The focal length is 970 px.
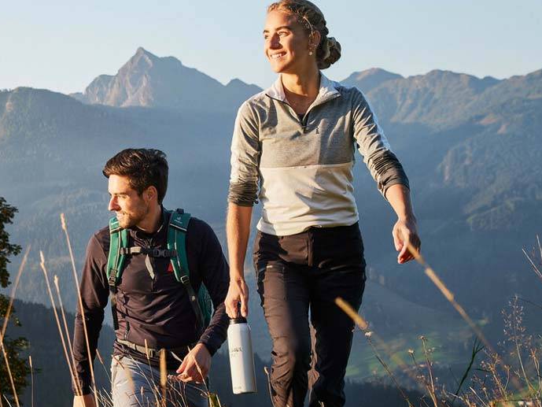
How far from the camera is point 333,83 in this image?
211 inches

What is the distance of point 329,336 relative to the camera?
5195mm

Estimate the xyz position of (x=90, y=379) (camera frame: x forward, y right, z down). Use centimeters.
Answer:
(515, -97, 95)

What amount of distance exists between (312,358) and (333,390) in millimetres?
193

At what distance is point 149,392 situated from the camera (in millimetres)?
5268

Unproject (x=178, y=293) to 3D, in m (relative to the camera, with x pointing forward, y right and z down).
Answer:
(5.40, -0.52, 0.50)

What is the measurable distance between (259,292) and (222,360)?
74.0 m

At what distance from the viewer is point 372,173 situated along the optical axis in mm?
4992

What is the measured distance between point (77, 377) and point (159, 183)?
122cm

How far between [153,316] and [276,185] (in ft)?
3.26

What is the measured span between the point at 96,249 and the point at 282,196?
111 centimetres

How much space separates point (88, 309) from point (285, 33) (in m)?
1.85

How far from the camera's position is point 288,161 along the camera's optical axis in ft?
17.4

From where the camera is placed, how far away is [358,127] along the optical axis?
523 centimetres

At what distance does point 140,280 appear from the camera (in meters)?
5.42

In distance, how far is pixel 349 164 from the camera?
5299 millimetres

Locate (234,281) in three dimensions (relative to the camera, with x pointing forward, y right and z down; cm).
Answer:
(500, -19, 40)

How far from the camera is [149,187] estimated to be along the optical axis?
213 inches
